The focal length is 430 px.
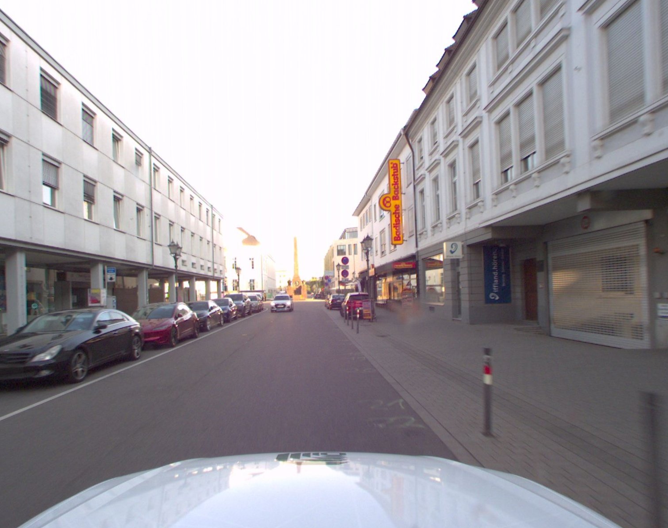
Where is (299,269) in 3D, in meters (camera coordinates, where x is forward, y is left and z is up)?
(78.56, 6.65, -1.02)

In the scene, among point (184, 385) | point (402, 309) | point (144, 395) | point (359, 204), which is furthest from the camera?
point (359, 204)

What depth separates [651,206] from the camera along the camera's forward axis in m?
11.0

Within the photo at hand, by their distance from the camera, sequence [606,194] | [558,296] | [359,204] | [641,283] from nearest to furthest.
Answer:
[606,194] < [641,283] < [558,296] < [359,204]

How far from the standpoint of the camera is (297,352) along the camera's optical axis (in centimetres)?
1112

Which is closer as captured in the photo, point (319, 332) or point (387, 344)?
point (387, 344)

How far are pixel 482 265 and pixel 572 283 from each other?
3.46m

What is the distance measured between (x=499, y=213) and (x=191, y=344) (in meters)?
11.5

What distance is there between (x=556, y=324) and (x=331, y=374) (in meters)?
11.2

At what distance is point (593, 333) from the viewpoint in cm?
1595

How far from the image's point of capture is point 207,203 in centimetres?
4579

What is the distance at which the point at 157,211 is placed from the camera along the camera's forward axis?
29956 millimetres

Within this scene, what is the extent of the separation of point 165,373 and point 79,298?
22.4m

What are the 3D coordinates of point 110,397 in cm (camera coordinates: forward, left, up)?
(641, 353, -207)

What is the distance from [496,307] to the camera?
18.5m

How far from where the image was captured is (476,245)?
18608 millimetres

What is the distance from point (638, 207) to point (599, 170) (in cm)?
169

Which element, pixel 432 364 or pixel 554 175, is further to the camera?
pixel 554 175

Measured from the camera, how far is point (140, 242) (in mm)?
26545

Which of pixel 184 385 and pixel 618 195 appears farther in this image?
pixel 618 195

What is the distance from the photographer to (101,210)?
70.8 feet

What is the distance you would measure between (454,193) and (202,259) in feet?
94.7

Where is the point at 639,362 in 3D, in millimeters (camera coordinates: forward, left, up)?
(8468, -5725, -1862)
